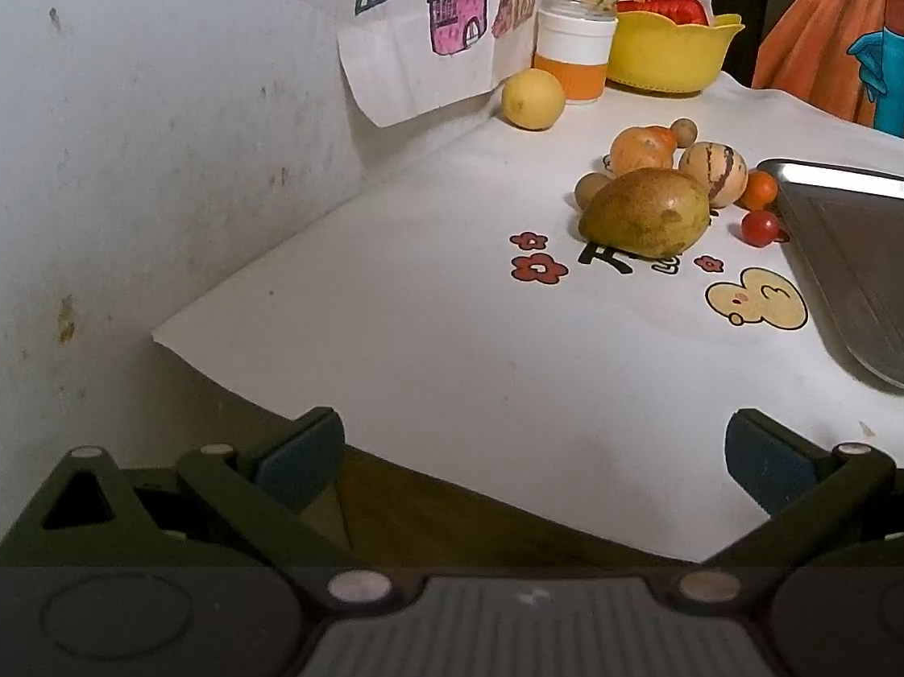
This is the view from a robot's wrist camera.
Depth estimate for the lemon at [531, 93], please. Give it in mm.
507
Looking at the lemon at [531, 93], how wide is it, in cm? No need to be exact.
6
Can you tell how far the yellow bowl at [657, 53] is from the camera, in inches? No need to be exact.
25
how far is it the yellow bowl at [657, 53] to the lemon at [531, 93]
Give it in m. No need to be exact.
0.21
